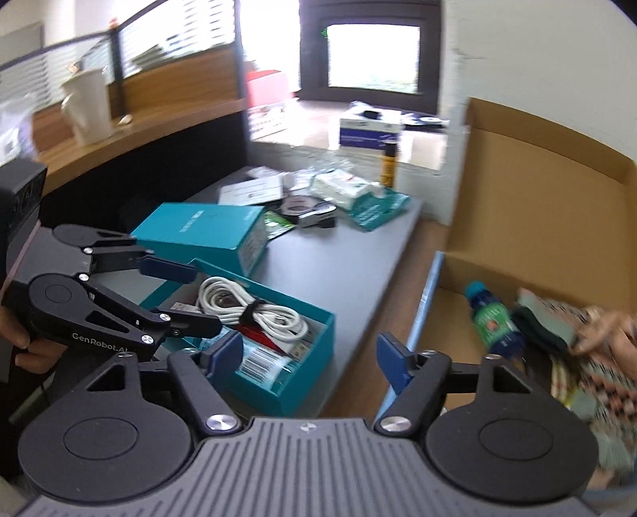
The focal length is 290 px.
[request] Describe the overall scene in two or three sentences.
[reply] Black robotic gripper parts fill the foreground, in front of a cluttered grey surface with teal boxes and small packages. A large open cardboard box holding a bottle and fabric items stands on the right. Behind them are a windowsill with more items and a wooden ledge with a white mug.
[request] Find the depth of pixel (142, 238). Round it.
[reply] 32 cm
[request] Checking: how far is pixel (142, 238) from pixel (471, 111)? Round it.
[reply] 49 cm
[request] Find the depth of the blue cardboard box seen at (538, 199). Round it.
[reply] 30 cm
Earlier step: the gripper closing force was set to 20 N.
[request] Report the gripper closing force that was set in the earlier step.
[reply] The gripper closing force was set to 20 N.
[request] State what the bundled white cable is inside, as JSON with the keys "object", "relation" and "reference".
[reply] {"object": "bundled white cable", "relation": "in", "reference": "open teal box"}
[request] Say the depth of pixel (516, 115). Round it.
[reply] 32 cm
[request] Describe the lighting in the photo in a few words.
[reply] Bright daylight from the windows, overexposed there
